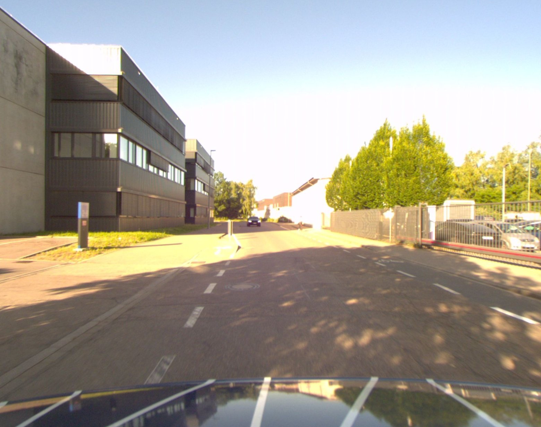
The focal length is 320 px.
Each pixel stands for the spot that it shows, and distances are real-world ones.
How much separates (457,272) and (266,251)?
313 inches

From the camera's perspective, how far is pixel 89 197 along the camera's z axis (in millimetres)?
18888

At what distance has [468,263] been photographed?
11.5 metres

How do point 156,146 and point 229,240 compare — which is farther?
point 156,146

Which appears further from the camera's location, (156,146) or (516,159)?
(516,159)

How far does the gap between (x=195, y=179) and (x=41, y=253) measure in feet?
99.8

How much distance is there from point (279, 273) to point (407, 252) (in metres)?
8.36

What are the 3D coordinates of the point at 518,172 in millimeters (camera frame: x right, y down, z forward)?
(37234, -6003, 47891)

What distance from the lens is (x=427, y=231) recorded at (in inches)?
607

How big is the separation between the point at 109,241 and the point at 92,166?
7781 mm

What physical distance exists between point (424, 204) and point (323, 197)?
2347cm

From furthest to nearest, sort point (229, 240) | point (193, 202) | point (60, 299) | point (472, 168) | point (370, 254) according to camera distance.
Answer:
point (472, 168) > point (193, 202) > point (229, 240) > point (370, 254) > point (60, 299)

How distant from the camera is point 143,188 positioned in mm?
22792

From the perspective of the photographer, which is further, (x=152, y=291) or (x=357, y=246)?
(x=357, y=246)

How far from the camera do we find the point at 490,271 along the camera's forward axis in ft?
32.8

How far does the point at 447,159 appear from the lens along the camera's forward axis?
1695 centimetres

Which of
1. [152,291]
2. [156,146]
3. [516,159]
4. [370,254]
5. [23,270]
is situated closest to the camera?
[152,291]

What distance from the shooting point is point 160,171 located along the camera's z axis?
87.7 feet

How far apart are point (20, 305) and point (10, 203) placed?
13.6 meters

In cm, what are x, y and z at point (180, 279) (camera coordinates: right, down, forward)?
(-249, 184, 865)

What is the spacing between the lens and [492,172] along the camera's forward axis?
55.9 m

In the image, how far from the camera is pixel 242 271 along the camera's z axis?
31.9ft

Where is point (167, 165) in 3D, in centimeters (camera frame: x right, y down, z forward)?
(-930, -429, 2835)
